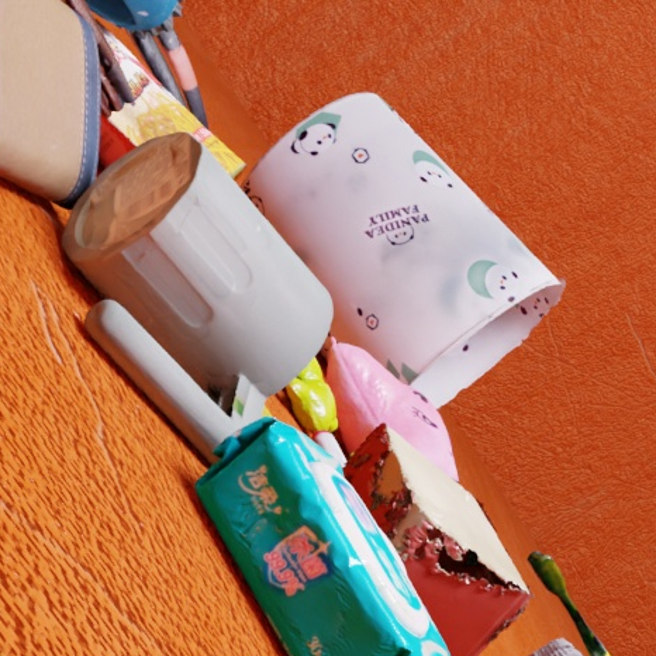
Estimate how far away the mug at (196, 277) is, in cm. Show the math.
Opposite edges: (97, 176), (282, 388)
Real size across the view ≈ 12.7 cm
Size in the image = sqrt((282 - 97)^2 + (388 - 176)^2) = 281 px
Focal length ≈ 1290 px
Depth = focal length * real size / size in the image = 1290 * 12.7 / 281 = 58.3 cm
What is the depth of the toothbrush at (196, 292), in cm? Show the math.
Opposite edges: (101, 172), (298, 369)
Real size across the view ≈ 14.6 cm
Size in the image = sqrt((298 - 101)^2 + (369 - 172)^2) = 279 px
Depth = focal length * real size / size in the image = 1290 * 14.6 / 279 = 67.5 cm
